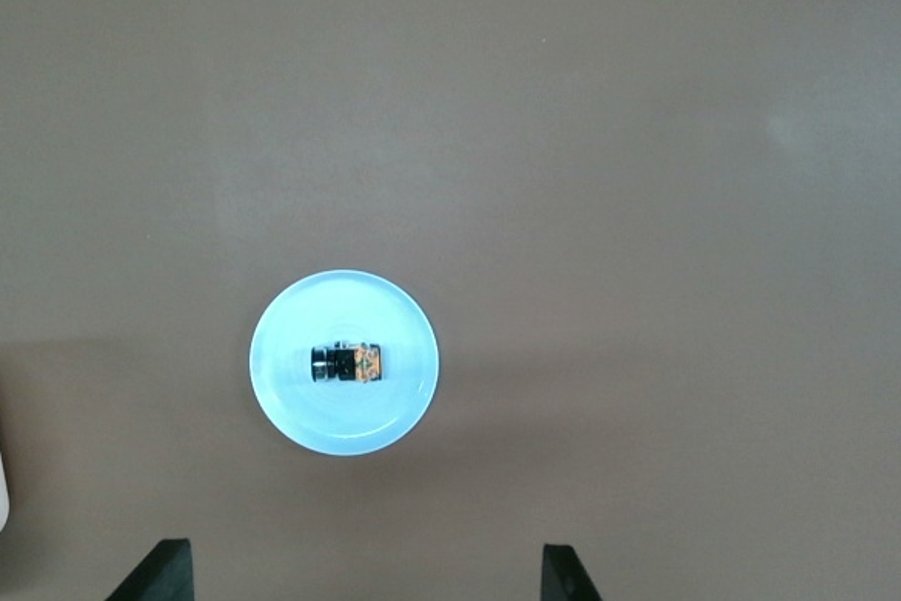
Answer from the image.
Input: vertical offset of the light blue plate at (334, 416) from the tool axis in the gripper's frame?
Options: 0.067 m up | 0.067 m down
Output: 0.067 m down
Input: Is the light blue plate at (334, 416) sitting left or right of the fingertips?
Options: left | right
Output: left
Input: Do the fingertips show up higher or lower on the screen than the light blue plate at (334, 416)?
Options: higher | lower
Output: lower
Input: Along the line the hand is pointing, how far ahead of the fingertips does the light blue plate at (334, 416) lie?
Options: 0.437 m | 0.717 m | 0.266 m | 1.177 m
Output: 0.437 m
